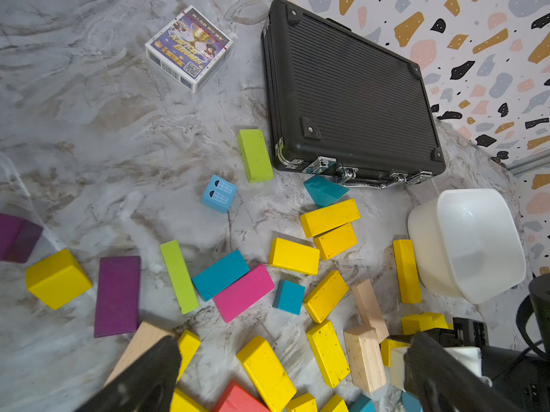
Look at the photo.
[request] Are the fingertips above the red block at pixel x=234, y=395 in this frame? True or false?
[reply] true
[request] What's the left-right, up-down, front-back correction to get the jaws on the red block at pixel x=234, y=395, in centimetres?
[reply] 5.5cm to the left, 14.9cm down and 5.8cm forward
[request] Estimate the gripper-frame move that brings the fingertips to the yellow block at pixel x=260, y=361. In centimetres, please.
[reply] 3.2cm to the left, 12.6cm down and 7.4cm forward
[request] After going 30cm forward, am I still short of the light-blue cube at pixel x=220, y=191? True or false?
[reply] false
